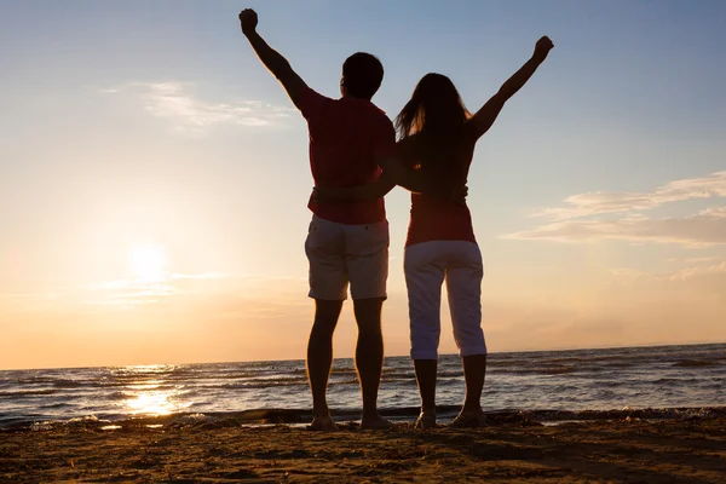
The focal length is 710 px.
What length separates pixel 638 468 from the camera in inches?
108

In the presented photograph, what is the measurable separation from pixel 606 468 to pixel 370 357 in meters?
1.95

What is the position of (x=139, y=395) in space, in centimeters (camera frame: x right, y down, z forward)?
(-658, 451, 2098)

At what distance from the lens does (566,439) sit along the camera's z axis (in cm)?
360

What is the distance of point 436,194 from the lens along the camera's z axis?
179 inches

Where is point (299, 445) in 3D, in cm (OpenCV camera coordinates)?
(-33, 105, 366)

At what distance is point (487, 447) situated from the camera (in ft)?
11.1

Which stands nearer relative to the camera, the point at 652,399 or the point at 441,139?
the point at 441,139

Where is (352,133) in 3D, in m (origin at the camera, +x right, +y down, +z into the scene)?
(-0.06, -0.68, 4.49)

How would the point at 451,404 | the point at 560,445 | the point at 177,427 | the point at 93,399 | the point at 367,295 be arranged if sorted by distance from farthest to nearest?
the point at 93,399
the point at 451,404
the point at 177,427
the point at 367,295
the point at 560,445

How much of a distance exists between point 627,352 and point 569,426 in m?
51.2

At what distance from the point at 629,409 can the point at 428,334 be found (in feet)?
17.5

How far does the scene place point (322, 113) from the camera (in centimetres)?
457

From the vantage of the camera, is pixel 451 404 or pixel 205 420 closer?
pixel 205 420

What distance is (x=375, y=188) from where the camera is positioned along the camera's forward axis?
441cm

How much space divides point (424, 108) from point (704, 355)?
39.1 metres

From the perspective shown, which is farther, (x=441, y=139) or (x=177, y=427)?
(x=177, y=427)

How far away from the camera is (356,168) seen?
14.8 feet

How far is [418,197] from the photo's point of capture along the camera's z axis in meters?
4.64

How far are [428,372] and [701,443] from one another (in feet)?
5.30

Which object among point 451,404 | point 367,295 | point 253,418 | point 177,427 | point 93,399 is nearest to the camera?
point 367,295

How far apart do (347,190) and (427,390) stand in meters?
1.35

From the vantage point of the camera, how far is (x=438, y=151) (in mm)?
4574
